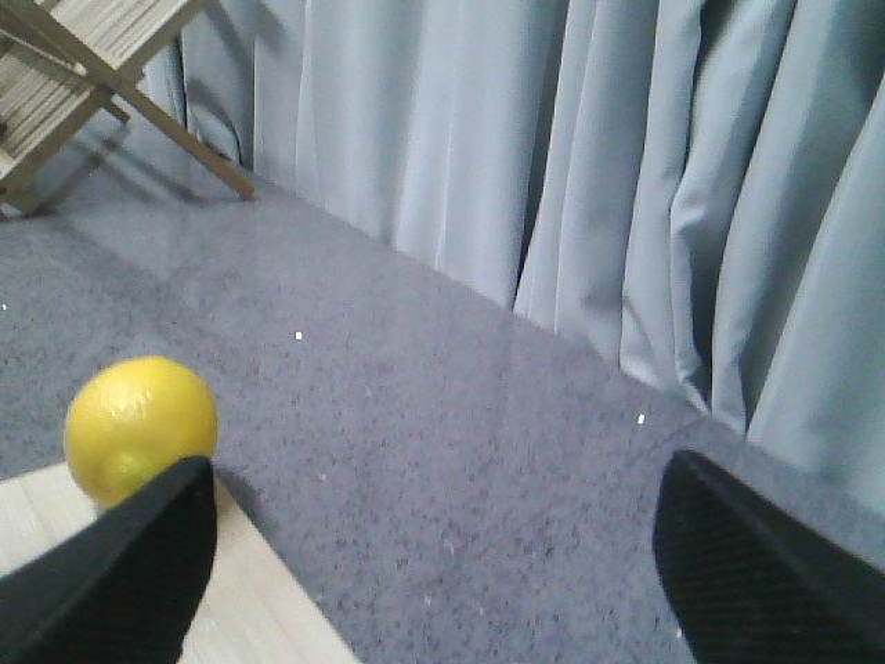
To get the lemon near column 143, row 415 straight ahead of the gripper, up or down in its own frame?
Down.
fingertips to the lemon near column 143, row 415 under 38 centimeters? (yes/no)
Yes.
